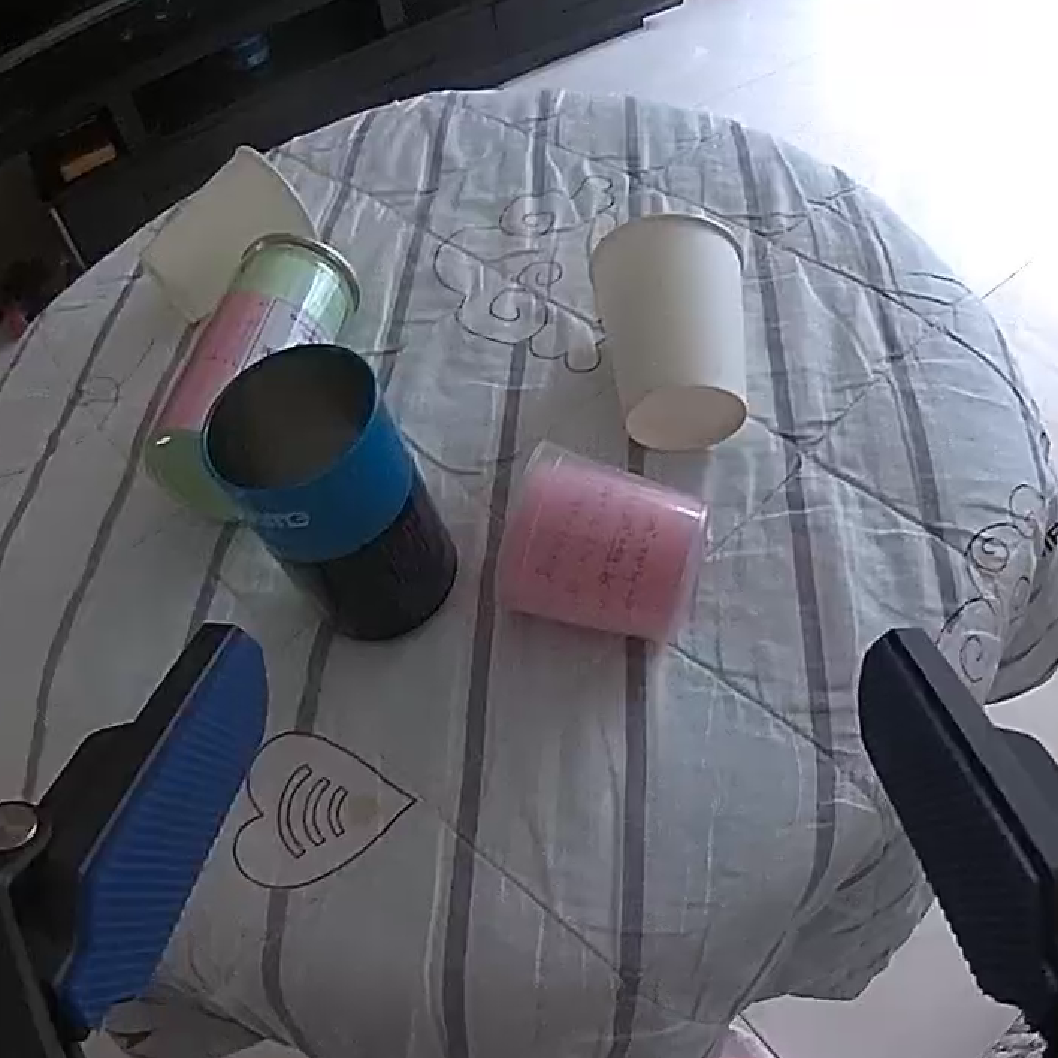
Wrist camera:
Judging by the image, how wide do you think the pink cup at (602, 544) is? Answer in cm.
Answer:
6.9 cm.
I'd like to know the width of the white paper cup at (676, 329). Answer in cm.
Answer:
6.2 cm.
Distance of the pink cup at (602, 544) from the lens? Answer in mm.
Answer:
320 mm.
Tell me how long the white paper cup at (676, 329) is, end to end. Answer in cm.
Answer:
10.6 cm.
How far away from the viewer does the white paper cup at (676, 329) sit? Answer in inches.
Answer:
15.0 in.
